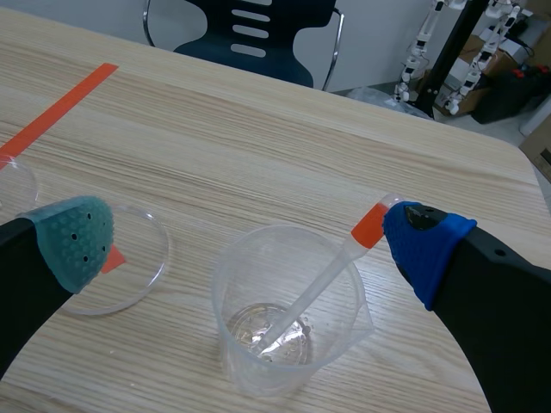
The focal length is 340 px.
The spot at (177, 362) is zero centimetres above the table.
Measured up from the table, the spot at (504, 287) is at nineteen centimetres.
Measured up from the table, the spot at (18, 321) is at sixteen centimetres.
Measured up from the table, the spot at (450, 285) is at seventeen centimetres.
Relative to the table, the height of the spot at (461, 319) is seventeen centimetres.
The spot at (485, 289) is eighteen centimetres above the table.
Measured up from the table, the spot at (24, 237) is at seventeen centimetres.
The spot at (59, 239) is seventeen centimetres above the table.
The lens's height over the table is twenty-five centimetres.
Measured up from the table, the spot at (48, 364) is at zero centimetres.
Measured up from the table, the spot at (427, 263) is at seventeen centimetres.
